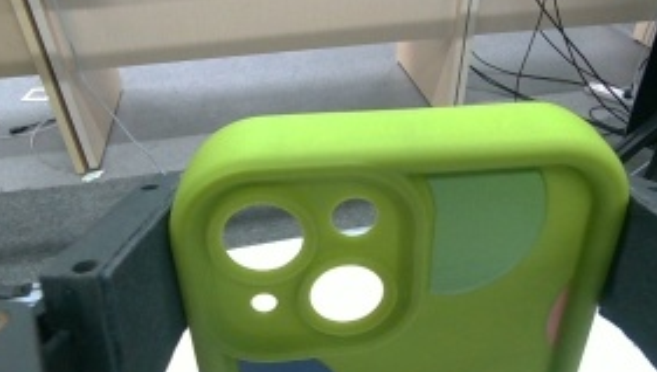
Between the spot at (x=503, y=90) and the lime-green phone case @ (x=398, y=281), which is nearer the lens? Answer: The lime-green phone case @ (x=398, y=281).
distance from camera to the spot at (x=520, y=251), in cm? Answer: Close to 8.7 cm.
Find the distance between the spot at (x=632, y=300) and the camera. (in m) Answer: That's 0.085 m.
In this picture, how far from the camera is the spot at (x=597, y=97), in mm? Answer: The camera is 1821 mm from the spot at (x=597, y=97).
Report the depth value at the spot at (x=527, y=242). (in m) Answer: I'd say 0.086 m.
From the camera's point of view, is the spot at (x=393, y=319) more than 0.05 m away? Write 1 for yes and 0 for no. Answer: 1
